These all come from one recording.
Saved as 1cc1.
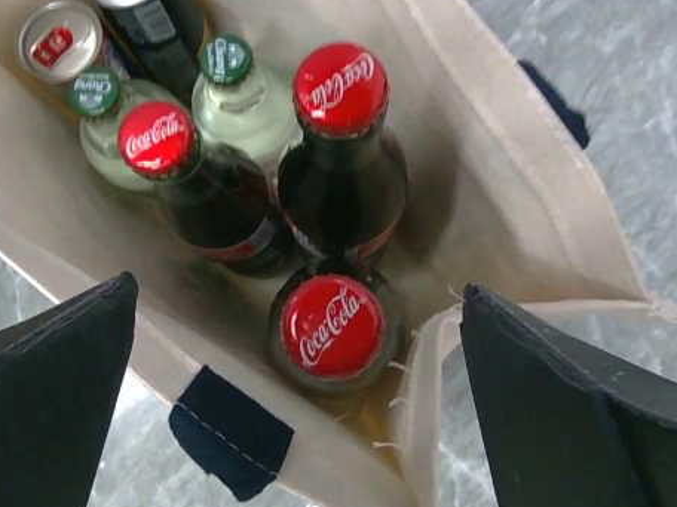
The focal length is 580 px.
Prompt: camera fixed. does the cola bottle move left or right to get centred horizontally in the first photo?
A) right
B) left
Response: A

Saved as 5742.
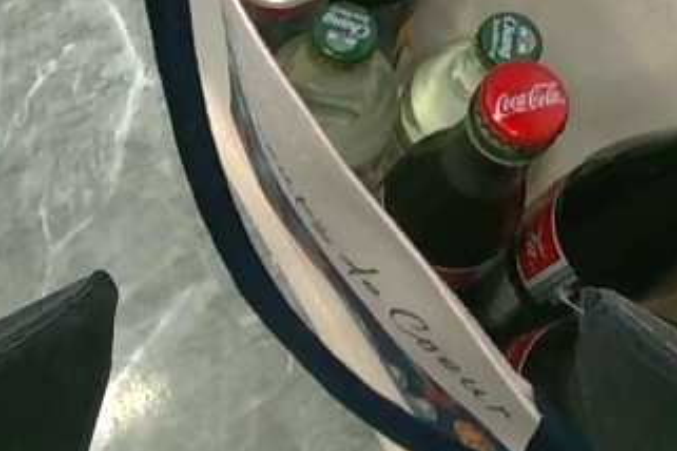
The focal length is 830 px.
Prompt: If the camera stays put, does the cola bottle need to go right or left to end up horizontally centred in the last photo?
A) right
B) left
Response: B

